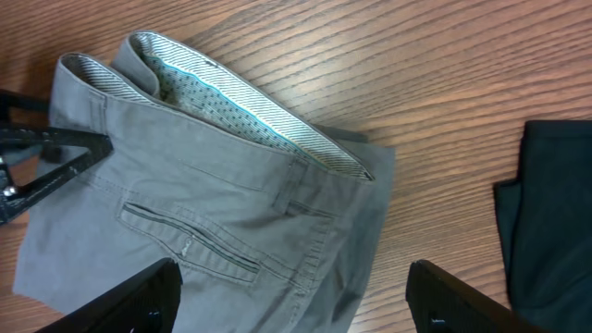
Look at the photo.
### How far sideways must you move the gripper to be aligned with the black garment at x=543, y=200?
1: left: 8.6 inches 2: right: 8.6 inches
2: right: 8.6 inches

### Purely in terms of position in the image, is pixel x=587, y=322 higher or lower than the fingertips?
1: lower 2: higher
1: lower

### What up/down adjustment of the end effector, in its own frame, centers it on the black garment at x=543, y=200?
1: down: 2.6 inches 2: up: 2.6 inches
1: down: 2.6 inches

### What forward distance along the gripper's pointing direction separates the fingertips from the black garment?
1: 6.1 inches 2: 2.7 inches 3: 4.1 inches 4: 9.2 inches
1: 6.1 inches

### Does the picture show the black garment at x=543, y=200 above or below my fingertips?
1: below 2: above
2: above

